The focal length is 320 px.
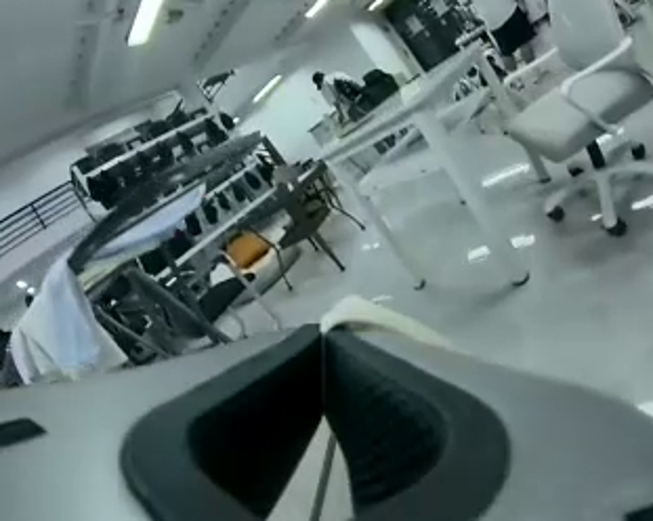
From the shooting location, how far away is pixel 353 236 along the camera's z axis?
2.63 metres

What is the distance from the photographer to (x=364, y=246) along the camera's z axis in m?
2.33

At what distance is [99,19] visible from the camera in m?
1.69

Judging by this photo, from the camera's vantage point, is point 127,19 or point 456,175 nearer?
point 456,175

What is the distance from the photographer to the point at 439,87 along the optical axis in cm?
86.4

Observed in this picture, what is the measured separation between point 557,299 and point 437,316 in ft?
1.56

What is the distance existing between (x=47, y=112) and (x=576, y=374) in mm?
4686

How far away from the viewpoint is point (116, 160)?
276.2cm

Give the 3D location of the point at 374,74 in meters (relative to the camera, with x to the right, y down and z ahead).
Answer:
(0.646, -2.361, 3.553)

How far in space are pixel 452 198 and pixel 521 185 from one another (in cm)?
51.2

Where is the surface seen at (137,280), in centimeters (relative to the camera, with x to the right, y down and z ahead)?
(-63.0, 9.3, 99.3)

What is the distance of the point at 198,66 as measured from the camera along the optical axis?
391.2cm

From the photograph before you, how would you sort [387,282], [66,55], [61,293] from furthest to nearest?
[66,55] → [387,282] → [61,293]

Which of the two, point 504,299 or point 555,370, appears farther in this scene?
point 504,299

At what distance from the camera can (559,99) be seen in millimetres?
938

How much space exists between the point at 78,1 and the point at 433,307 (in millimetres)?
3290

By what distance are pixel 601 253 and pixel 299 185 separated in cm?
169.5

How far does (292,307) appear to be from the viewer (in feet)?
7.53

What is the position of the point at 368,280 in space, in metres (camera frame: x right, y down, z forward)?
(0.248, 0.122, 1.907)

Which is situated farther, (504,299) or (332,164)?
(332,164)

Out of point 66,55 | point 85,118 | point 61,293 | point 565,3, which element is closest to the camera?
point 61,293

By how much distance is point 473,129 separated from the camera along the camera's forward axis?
108.76 inches

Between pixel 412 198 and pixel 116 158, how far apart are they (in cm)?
294.5
